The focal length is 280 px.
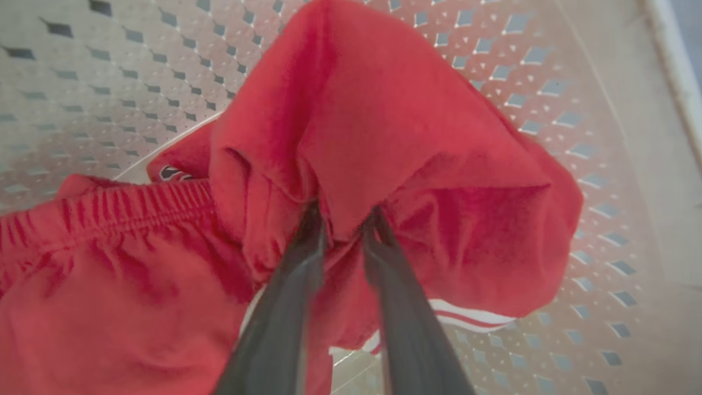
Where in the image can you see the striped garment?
[398,120]

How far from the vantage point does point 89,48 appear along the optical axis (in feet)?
0.280

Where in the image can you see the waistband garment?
(103, 290)

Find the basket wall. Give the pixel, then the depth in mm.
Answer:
(103, 81), 100 mm

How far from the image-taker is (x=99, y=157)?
0.458ft

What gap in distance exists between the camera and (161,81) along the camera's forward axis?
0.116 metres

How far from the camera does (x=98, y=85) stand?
3.96 inches
